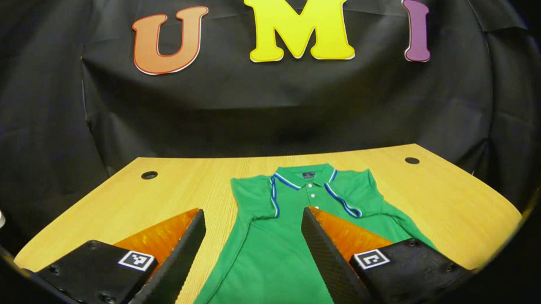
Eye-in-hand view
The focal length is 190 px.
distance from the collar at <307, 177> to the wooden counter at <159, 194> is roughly 377 millimetres
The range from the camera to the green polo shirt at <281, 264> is 237 millimetres.
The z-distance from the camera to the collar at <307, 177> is 458 millimetres.
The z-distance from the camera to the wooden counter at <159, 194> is 400 millimetres.
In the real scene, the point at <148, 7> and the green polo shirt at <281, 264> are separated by 985 millimetres, point to point.
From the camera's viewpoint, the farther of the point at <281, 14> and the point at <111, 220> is the point at <281, 14>.
